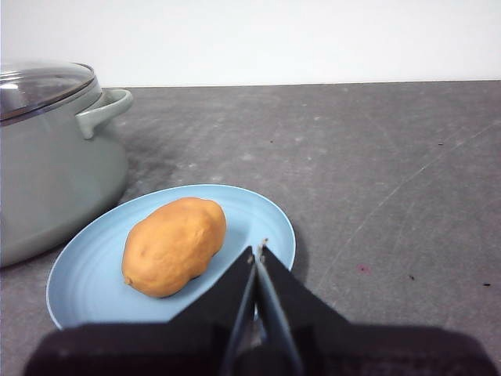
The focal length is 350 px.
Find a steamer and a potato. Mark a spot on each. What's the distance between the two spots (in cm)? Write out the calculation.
Steamer: pixel (48, 189), depth ≈ 30.5 cm
Potato: pixel (173, 245), depth ≈ 26.3 cm
Offset across the image ≈ 12.4 cm
Depth offset = 30.5 - 26.3 = 4.2 cm
Straight-line distance = √(offset across the image² + depth offset²) = √(12.4² + 4.2²) = 13.1 cm
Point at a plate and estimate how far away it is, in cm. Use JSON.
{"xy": [86, 274], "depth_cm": 30.3}
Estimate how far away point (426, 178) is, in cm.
39.4
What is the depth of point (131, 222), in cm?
35.6
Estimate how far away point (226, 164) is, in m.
0.471
